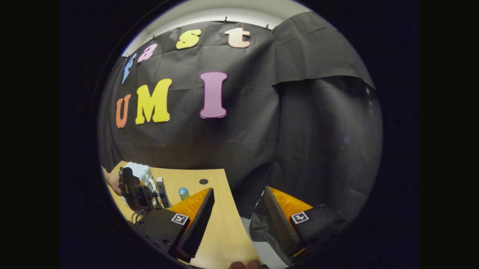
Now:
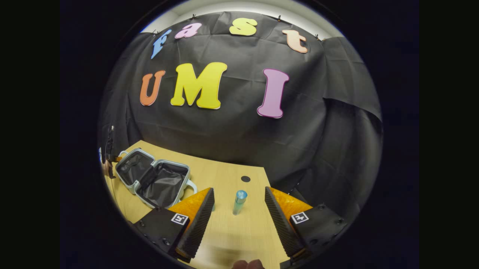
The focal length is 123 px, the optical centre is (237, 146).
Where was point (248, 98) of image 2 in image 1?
[190, 105]
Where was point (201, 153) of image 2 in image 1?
[165, 164]
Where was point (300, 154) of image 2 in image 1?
[260, 149]
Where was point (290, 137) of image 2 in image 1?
[242, 134]
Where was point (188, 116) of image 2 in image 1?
[148, 131]
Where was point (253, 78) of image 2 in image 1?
[194, 85]
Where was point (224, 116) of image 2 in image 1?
[173, 126]
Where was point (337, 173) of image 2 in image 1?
[304, 160]
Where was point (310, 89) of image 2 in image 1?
[253, 82]
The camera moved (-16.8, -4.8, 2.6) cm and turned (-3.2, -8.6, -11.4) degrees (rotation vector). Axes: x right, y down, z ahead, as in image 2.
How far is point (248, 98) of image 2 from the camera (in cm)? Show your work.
Same point in image 1: (190, 105)
Lens distortion: too large to triangulate
Depth: about 65.0 cm
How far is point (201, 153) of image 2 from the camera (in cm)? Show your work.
Same point in image 1: (165, 164)
Lens distortion: too large to triangulate
Depth: about 81.6 cm
